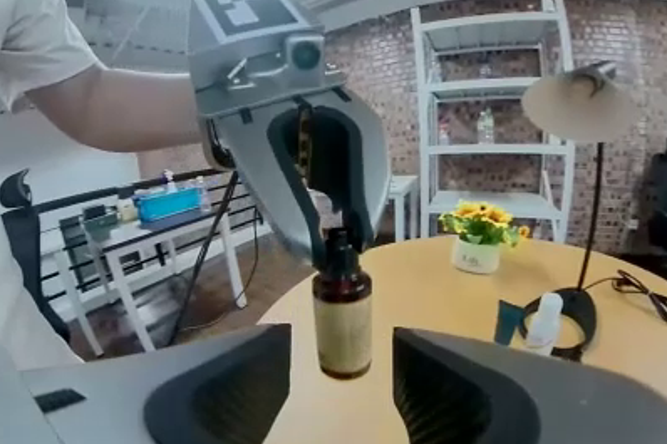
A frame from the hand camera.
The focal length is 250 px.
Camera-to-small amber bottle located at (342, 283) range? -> 10.3cm
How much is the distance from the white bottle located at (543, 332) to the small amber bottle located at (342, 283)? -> 32.3cm
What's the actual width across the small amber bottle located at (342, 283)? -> 2.4cm
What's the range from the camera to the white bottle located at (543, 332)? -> 25.3cm
